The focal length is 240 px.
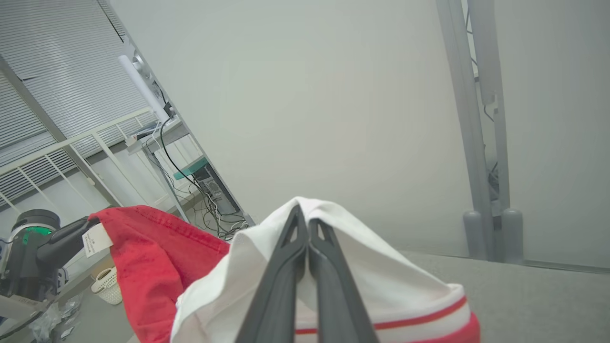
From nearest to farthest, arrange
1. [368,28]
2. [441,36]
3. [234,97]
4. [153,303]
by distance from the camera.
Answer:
[153,303], [441,36], [368,28], [234,97]

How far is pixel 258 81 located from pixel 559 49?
653mm

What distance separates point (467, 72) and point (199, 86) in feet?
2.703

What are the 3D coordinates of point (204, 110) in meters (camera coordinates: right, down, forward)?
(-0.392, -0.240, 0.930)

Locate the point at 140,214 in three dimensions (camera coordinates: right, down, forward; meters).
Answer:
(-0.189, 0.050, 0.271)

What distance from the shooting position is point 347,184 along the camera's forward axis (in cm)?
72.9

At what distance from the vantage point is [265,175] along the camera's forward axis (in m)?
0.939

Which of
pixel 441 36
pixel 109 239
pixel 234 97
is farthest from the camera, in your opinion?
pixel 234 97

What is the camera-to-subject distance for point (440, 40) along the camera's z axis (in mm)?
428

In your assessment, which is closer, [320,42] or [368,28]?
[368,28]

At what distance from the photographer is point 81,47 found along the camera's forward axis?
1.666 meters

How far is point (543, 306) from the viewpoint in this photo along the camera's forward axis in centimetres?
25.8

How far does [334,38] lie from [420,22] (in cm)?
17.7

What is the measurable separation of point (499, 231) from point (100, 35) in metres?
2.636

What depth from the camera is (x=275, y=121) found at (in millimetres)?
757

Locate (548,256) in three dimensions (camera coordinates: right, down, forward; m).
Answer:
(0.560, 0.194, 0.518)

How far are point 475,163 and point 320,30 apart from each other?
44.9 centimetres

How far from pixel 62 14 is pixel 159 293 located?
2417 millimetres

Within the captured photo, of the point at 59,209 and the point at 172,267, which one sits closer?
the point at 172,267

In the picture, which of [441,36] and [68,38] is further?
[68,38]

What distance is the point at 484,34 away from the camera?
0.393 meters

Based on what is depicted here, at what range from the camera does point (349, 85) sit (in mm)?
564

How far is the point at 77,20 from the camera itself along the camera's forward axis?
1627 mm
